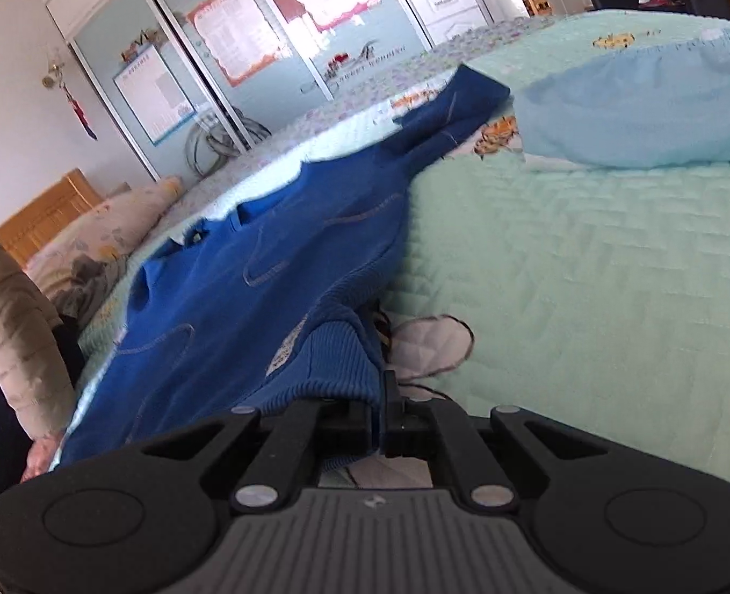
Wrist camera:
> Estimate how far from the lens the pale mint-green quilted bed cover near x=618, y=267 is. [m] Just the number.
0.179
> Which is farther away in this picture, the surface at x=49, y=433 or the surface at x=508, y=247?
surface at x=49, y=433
> Can you tell me whether the surface at x=207, y=46 or the surface at x=460, y=228 is closer to the camera?
surface at x=460, y=228
> Compared with the surface at x=640, y=42, is the surface at x=396, y=40 farther from the camera?
Yes
> What's the depth of the surface at x=345, y=58 in this frame (m)? Just the number.
2.149
